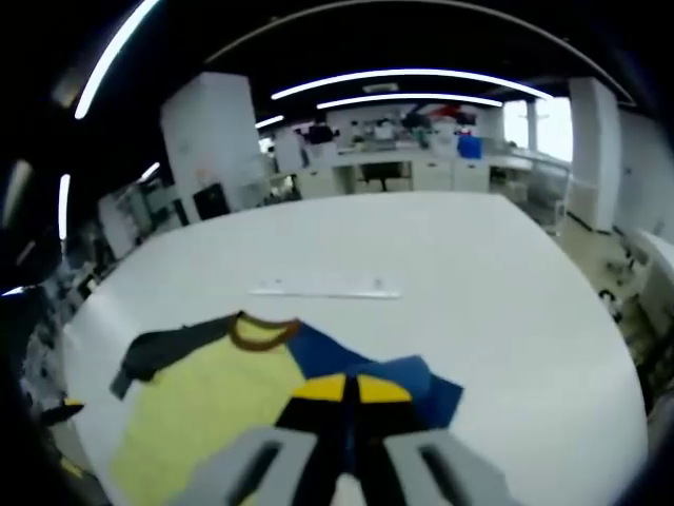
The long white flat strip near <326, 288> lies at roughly 1.3 feet from the camera.
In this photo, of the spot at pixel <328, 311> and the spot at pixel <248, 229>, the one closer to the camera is the spot at pixel <328, 311>.
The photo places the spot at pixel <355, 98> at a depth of 14.7 feet.
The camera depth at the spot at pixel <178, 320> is 1.3 feet.
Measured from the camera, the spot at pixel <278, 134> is 6.4 feet away.
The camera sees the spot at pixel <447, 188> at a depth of 6.3 feet.
